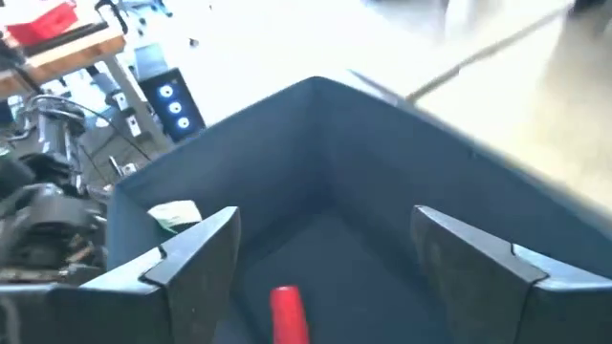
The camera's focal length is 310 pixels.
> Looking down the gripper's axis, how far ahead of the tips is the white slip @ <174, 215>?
0.213 m in the pointing direction.
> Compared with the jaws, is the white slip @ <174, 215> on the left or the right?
From what I can see, left.
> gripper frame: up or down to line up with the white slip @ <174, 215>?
The gripper should go down.
